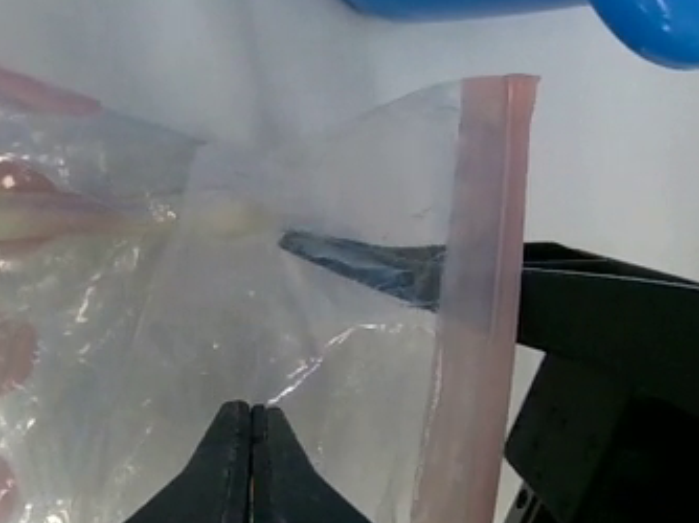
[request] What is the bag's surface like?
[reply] Shiny and wrinkled
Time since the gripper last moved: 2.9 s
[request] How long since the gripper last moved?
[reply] The gripper last moved 2.9 s ago.
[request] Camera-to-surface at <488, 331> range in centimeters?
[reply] 16.9 centimeters.
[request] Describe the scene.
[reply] A see-through bag with a pink strip along its edge lies over a pale surface. A black gripper reaches in from the right, with its tip showing through the bag, and dark jaws point up from the bottom. Part of a shiny blue object shows at the top right.
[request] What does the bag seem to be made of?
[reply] It seems to be made of thin, clear plastic.
